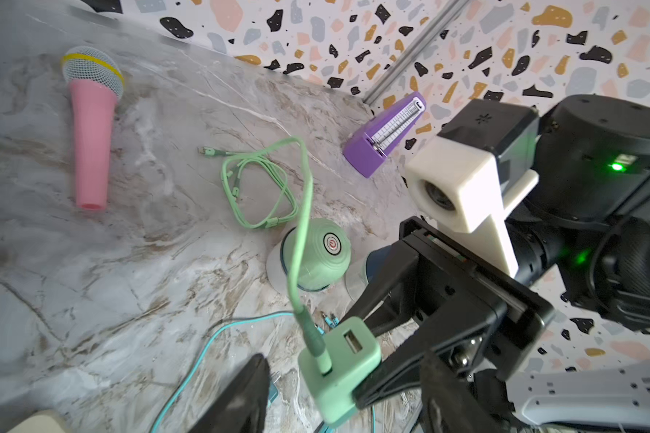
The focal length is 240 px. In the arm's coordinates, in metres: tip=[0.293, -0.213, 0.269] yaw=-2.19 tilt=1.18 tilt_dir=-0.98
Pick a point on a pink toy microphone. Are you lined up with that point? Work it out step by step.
Pink toy microphone: at (93, 77)
Going straight down, the gripper lands at: (298, 369)
Error right in the picture ≈ -0.185 m
Error up in the picture ≈ 0.258 m
Picture right, in the arm's axes = (cos(yaw), sin(yaw)) = (cos(-2.19), sin(-2.19)) = (-0.580, -0.814)
Picture up, in the arm's axes = (-sin(yaw), cos(yaw)) = (0.814, -0.580)
Move = error right * picture right + error up * picture up = -0.185 * (-0.580, -0.814) + 0.258 * (0.814, -0.580) = (0.317, 0.001) m
New position = tip + move = (0.293, -0.213) + (0.317, 0.001) = (0.610, -0.212) m
Length of the move = sqrt(0.317^2 + 0.001^2) = 0.317 m
Lined up (within 0.02 m)? 0.317 >= 0.02, so no
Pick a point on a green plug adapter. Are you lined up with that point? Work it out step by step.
Green plug adapter: at (353, 347)
Going straight down, the gripper lands at: (298, 369)
Error right in the picture ≈ 0.022 m
Error up in the picture ≈ 0.009 m
Picture right, in the arm's axes = (cos(yaw), sin(yaw)) = (cos(-2.19), sin(-2.19)) = (-0.580, -0.814)
Picture up, in the arm's axes = (-sin(yaw), cos(yaw)) = (0.814, -0.580)
Move = error right * picture right + error up * picture up = 0.022 * (-0.580, -0.814) + 0.009 * (0.814, -0.580) = (-0.005, -0.023) m
New position = tip + move = (0.293, -0.213) + (-0.005, -0.023) = (0.288, -0.236) m
Length of the move = sqrt((-0.005)^2 + (-0.023)^2) = 0.024 m
Lined up (within 0.02 m)? 0.024 >= 0.02, so no
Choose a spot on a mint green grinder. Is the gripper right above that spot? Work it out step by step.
Mint green grinder: at (328, 248)
Going straight down, the gripper lands at: (298, 369)
Error right in the picture ≈ 0.091 m
Error up in the picture ≈ 0.134 m
Picture right, in the arm's axes = (cos(yaw), sin(yaw)) = (cos(-2.19), sin(-2.19)) = (-0.580, -0.814)
Picture up, in the arm's axes = (-sin(yaw), cos(yaw)) = (0.814, -0.580)
Move = error right * picture right + error up * picture up = 0.091 * (-0.580, -0.814) + 0.134 * (0.814, -0.580) = (0.056, -0.152) m
New position = tip + move = (0.293, -0.213) + (0.056, -0.152) = (0.349, -0.365) m
Length of the move = sqrt(0.056^2 + (-0.152)^2) = 0.162 m
Lined up (within 0.02 m)? 0.162 >= 0.02, so no
